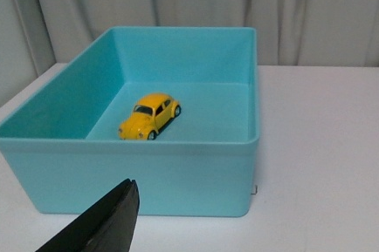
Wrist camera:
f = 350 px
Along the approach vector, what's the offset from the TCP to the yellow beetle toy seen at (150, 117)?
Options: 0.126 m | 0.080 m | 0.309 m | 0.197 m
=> 0.309 m
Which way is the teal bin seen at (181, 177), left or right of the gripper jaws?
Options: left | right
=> left
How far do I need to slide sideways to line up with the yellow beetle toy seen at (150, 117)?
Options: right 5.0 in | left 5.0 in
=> left 5.0 in
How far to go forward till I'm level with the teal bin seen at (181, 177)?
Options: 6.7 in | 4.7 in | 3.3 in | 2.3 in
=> 6.7 in
